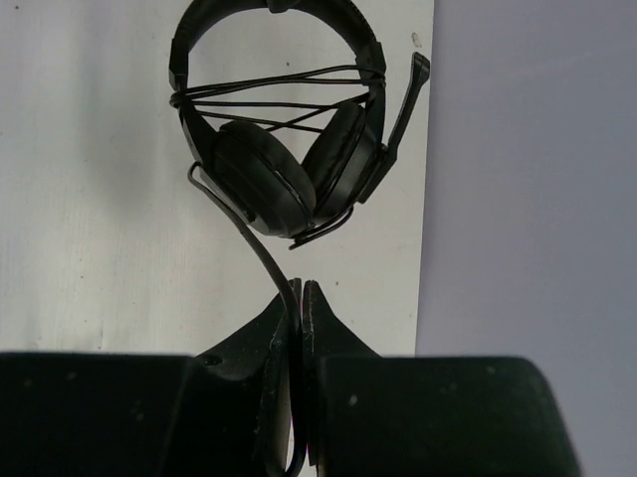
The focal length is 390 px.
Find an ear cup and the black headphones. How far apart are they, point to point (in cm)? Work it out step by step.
Ear cup: pixel (328, 156), depth ≈ 27.2 cm
Black headphones: pixel (289, 199), depth ≈ 25.7 cm
Difference across the image ≈ 4.1 cm
Depth difference = 27.2 − 25.7 = 1.5 cm
Distance = √(difference across the image² + depth difference²) = √(4.1² + 1.5²) = 4.4 cm
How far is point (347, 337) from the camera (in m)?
0.09
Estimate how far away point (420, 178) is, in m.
0.73
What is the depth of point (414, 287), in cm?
73.7
